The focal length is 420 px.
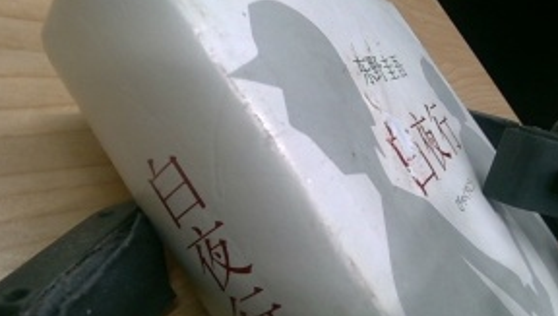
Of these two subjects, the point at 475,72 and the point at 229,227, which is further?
the point at 475,72

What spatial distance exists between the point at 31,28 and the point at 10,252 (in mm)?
62

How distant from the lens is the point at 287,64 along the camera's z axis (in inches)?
2.96

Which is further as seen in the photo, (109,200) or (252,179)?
(109,200)

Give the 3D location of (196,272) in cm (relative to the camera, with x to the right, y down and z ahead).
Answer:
(-1.4, 1.9, 7.1)

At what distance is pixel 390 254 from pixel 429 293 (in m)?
0.010

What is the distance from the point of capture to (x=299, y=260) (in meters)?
0.061

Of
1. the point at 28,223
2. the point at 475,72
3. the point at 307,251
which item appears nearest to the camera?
the point at 307,251

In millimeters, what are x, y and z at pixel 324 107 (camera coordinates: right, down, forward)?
(8, -9, 76)

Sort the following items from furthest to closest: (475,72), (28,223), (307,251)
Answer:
(475,72), (28,223), (307,251)

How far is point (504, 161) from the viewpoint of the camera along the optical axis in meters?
0.112

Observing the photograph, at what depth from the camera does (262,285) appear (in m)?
0.064

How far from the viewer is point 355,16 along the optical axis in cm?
11.3

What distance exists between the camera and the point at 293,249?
0.061m

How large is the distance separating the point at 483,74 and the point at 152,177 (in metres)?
0.462

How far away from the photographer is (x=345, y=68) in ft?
0.298

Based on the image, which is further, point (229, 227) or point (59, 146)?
point (59, 146)

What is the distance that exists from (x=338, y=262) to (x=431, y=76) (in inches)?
4.13

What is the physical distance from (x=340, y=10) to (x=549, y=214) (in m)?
0.083

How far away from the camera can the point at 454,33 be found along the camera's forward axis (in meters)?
0.453

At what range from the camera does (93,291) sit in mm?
64

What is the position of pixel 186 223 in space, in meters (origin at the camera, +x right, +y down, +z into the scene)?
(-0.015, 0.011, 0.069)

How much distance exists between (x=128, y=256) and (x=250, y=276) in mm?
22
